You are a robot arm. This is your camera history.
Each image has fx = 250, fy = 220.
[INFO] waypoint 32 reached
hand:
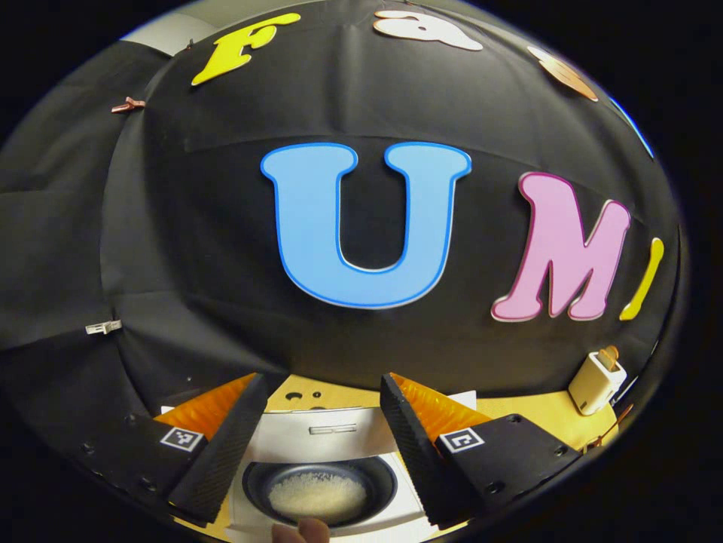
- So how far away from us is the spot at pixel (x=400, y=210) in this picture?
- Roughly 37 cm from the viewpoint.
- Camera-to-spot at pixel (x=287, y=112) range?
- Depth: 33 cm.
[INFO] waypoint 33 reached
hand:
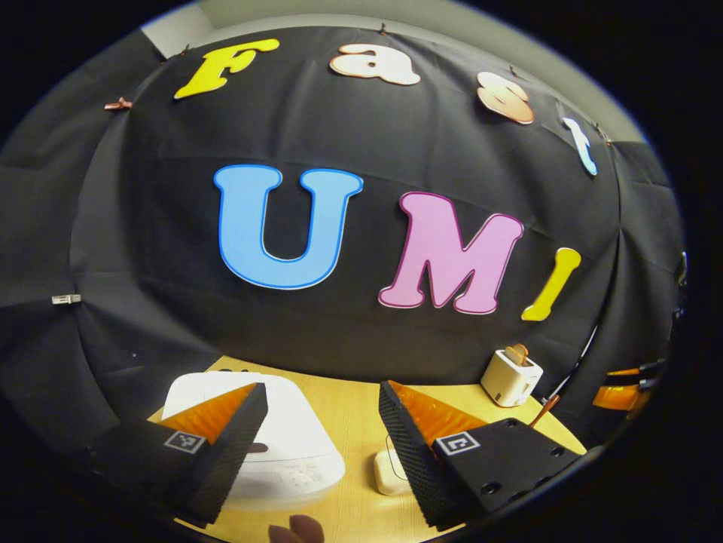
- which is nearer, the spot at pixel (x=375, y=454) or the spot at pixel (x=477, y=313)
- The spot at pixel (x=375, y=454) is closer to the camera.
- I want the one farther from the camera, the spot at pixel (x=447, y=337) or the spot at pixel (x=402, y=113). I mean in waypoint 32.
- the spot at pixel (x=447, y=337)
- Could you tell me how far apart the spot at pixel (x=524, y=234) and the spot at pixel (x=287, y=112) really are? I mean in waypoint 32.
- The distance is about 48 cm.
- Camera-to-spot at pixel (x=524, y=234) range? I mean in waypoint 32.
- Approximately 34 cm.
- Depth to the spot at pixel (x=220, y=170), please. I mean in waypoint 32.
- 38 cm from the camera.
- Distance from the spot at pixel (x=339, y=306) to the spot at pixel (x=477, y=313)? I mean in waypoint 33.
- 38 cm
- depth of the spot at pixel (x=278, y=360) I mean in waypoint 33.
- I'd say 64 cm.
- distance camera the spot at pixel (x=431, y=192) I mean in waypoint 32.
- Looks like 35 cm.
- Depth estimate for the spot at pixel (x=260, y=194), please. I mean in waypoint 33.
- 47 cm from the camera.
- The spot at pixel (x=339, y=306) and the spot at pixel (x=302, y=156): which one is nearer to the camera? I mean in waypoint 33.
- The spot at pixel (x=302, y=156) is the nearer one.
